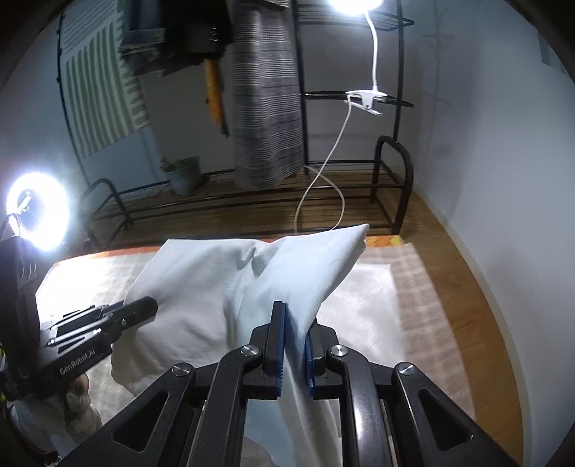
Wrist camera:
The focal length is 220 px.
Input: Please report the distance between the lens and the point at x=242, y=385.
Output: Depth: 6.3 cm.
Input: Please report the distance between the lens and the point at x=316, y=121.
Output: Depth: 115.7 cm.
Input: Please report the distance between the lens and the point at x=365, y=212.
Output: Depth: 101.0 cm.
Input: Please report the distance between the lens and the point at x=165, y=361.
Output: Depth: 15.5 cm.
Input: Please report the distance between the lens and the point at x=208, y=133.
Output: Depth: 116.4 cm.
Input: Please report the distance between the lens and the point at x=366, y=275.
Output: Depth: 28.7 cm.
